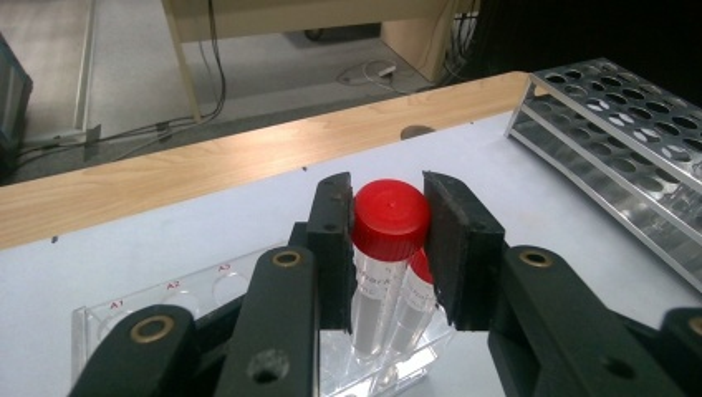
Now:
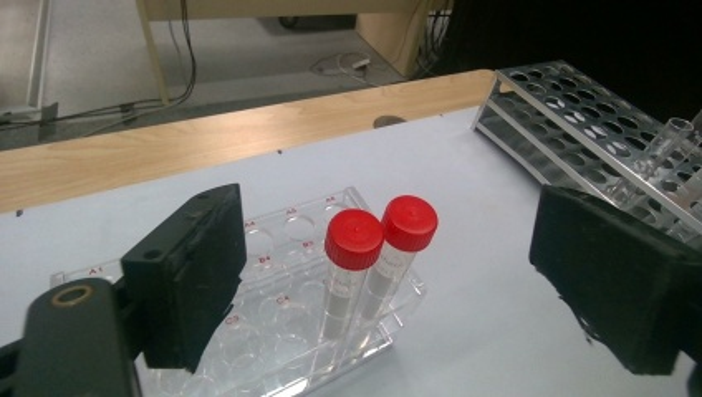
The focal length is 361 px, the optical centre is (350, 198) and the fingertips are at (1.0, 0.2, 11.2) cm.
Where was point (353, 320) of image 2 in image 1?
[384, 348]
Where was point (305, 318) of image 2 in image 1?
[332, 354]
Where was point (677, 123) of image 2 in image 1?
out of view
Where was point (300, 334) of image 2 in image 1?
[329, 370]
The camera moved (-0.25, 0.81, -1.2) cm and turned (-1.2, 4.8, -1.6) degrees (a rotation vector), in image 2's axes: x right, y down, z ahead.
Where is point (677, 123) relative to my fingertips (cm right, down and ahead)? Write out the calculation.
Same point in image 1: out of view, so can't triangulate
Depth by eye ≈ 25.3 cm
Right of the camera ≈ 23.2 cm
Down from the camera ≈ -5.4 cm
Offset = (right, down, depth) - fingertips = (23.2, -5.4, 25.3) - (1.0, 0.2, 11.2) = (22.2, -5.6, 14.1) cm
Would the fingertips close on that exact spot? no
